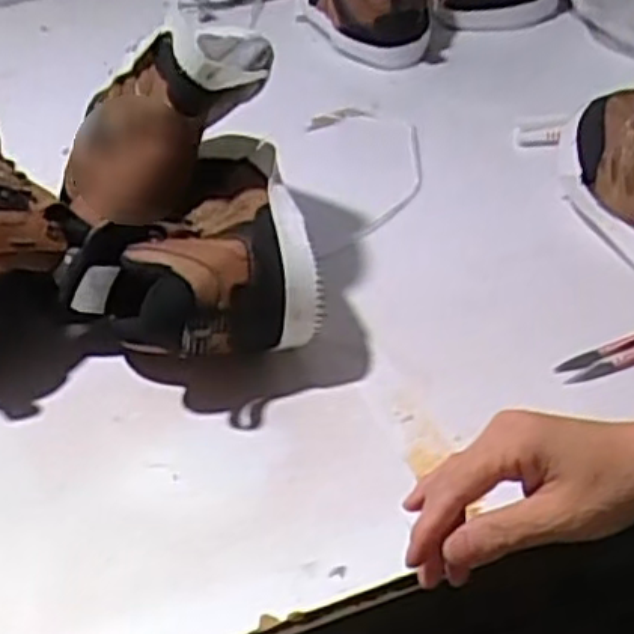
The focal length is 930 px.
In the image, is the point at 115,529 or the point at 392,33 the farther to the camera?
the point at 392,33

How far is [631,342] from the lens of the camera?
63.6cm

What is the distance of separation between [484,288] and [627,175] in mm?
141

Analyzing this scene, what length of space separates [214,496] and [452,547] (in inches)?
7.45

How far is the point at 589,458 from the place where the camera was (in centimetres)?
42.1

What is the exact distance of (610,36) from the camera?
3.307 feet

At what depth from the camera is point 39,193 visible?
0.708 meters

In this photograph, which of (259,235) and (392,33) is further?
(392,33)

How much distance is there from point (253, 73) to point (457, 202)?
0.251 m

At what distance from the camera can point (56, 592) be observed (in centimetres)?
51.1

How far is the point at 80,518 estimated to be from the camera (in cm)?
55.7

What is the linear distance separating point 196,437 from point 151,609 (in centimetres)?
13.4

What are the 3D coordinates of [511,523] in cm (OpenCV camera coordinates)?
(8.7, 9.3, 42.0)

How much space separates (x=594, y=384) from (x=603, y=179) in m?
0.214

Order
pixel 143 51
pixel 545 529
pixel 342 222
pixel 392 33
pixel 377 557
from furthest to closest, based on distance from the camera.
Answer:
pixel 392 33 → pixel 342 222 → pixel 143 51 → pixel 377 557 → pixel 545 529

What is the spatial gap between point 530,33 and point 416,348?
620mm

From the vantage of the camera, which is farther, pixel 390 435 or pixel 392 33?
pixel 392 33

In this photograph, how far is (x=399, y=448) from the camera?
589 mm

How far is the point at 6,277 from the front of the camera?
616 millimetres

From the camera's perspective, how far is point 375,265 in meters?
0.760

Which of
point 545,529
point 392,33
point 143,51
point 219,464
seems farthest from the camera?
point 392,33

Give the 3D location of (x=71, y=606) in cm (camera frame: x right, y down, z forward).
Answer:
(-13.3, 15.7, 49.9)

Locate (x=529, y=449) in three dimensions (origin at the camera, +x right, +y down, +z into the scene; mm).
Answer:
(96, 60, 424)
